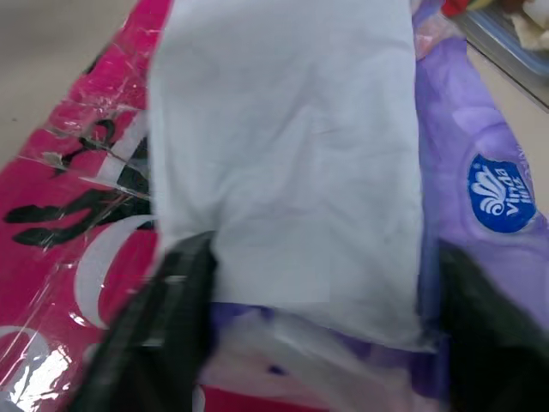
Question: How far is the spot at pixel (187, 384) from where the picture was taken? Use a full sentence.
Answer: Seen from the camera, the spot at pixel (187, 384) lies at a depth of 73 mm.

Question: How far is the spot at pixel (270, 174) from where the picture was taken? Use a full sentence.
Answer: Seen from the camera, the spot at pixel (270, 174) lies at a depth of 97 mm.

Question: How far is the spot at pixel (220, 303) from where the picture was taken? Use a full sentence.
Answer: Seen from the camera, the spot at pixel (220, 303) lies at a depth of 84 mm.

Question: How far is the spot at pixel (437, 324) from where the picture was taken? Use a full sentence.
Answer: Seen from the camera, the spot at pixel (437, 324) lies at a depth of 78 mm.

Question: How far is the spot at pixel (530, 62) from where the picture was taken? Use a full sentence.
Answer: Seen from the camera, the spot at pixel (530, 62) lies at a depth of 268 mm.

